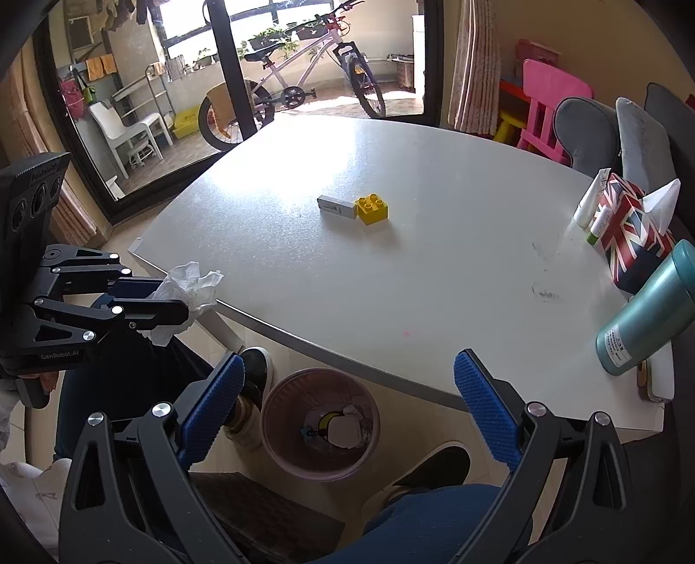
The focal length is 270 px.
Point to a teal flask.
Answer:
[644,317]

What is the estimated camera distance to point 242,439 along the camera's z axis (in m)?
0.525

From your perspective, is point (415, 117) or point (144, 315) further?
point (415, 117)

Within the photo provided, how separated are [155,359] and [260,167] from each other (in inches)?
15.08

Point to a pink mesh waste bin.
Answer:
[319, 428]

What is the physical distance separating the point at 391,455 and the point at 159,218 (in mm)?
719

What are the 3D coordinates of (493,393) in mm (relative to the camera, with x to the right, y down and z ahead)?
(51, 39, 78)

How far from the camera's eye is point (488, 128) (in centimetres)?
114.3

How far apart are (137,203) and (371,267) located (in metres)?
1.765

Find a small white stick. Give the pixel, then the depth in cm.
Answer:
(337, 207), 34.1 cm

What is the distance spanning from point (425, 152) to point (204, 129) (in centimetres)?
155.6

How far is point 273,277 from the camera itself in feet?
0.978

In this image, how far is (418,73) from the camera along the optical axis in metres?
1.827

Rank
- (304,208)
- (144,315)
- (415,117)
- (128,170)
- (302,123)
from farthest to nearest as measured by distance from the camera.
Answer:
(128,170) > (415,117) > (302,123) > (304,208) > (144,315)

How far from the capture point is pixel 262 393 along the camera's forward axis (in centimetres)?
62.1

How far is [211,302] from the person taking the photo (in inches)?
6.67

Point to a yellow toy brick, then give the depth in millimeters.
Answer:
(372, 209), 321 millimeters

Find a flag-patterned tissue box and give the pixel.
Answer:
(627, 225)

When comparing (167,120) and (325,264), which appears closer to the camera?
(325,264)

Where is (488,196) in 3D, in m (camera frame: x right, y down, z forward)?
(0.213, -0.129, 0.352)

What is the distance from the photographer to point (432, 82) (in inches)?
46.65

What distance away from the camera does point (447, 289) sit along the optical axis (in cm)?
26.5
